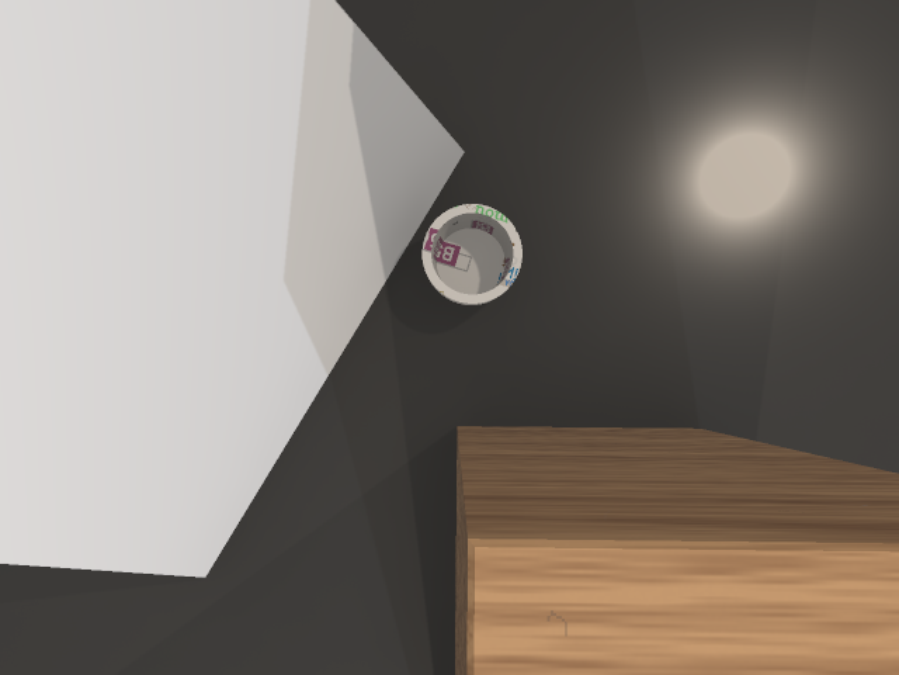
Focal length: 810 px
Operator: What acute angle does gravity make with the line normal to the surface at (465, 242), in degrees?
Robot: Approx. 0 deg
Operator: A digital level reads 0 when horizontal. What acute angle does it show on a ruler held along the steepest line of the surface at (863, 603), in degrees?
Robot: Approx. 0 deg
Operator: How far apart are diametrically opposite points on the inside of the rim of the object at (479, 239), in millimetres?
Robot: Approx. 27 mm
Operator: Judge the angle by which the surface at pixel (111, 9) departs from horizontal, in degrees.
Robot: Approx. 60 deg
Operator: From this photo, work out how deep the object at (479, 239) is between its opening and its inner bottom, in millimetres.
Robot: Approx. 21 mm
